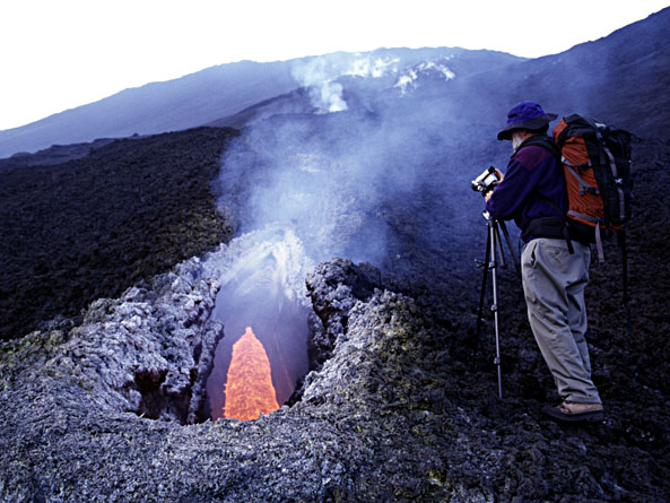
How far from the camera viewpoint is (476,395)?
10.4ft

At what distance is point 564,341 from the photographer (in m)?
2.69

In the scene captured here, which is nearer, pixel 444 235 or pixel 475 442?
pixel 475 442

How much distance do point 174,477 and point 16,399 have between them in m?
1.88

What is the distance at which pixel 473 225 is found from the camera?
24.8ft

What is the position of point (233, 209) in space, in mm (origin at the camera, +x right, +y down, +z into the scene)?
(-2129, -873, 8203)

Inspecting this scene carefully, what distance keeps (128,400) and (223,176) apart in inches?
271

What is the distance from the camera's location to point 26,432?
2.91 m

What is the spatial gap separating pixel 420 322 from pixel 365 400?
130 centimetres

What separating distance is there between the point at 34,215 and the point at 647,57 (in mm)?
26539

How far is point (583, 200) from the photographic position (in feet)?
8.61

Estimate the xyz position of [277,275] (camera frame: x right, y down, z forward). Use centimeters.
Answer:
(-106, 43, 719)

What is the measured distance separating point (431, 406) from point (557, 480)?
938mm

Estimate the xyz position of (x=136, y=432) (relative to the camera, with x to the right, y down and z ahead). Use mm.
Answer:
(-1510, 1370, 2953)

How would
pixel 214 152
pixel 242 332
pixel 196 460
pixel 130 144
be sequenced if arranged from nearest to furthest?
pixel 196 460 < pixel 242 332 < pixel 214 152 < pixel 130 144

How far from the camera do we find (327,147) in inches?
495

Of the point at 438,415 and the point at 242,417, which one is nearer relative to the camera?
the point at 438,415

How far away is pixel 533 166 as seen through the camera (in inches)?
108

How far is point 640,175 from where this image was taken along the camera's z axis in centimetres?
806

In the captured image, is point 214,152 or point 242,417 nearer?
point 242,417

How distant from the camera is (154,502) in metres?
2.41

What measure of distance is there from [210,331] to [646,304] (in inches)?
215

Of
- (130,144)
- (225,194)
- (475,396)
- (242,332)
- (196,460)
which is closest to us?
(196,460)
